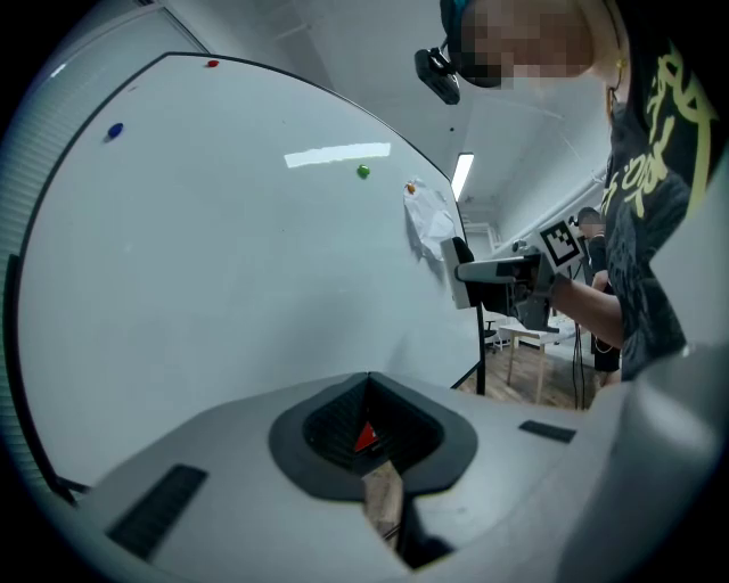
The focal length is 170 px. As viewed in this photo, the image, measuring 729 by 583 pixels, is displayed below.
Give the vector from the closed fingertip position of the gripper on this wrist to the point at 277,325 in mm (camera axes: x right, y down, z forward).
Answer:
(-118, -9, 88)

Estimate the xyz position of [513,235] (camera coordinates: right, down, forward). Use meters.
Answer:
(2.833, -1.054, 2.637)

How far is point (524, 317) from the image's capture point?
18.8cm

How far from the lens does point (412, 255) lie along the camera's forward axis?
1.292 ft

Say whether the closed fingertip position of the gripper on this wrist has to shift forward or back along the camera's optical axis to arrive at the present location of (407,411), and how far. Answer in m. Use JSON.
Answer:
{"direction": "back", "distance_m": 0.043}

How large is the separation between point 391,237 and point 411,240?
0.073 metres

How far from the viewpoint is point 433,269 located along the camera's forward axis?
1.455 feet

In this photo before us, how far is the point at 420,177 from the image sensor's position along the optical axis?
1.692ft

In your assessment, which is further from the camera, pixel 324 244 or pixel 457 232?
pixel 457 232

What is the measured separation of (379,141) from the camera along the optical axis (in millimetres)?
414

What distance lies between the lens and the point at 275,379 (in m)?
0.183

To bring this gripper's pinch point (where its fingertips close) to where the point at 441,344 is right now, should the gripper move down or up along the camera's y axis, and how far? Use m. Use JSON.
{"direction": "down", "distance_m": 0.088}

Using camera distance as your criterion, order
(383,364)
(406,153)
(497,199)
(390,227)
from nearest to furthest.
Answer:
(383,364) → (390,227) → (406,153) → (497,199)

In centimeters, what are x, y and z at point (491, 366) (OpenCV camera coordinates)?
(175.6, 107.2, 197.9)

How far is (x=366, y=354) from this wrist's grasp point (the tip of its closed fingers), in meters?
0.167

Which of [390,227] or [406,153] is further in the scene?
[406,153]

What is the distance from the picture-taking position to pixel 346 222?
0.289 meters

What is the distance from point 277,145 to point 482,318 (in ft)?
2.719

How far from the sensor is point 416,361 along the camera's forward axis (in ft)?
1.116

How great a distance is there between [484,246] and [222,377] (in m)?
4.135

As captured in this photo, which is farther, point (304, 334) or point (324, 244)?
point (324, 244)

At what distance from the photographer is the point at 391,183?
1.303ft

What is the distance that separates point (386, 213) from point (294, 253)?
231mm

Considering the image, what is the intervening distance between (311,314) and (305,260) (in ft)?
0.254

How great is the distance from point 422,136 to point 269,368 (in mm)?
3104

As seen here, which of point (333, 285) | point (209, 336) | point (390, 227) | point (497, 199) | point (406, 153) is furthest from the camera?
point (497, 199)

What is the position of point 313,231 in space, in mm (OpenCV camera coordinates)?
(-79, -88, 248)
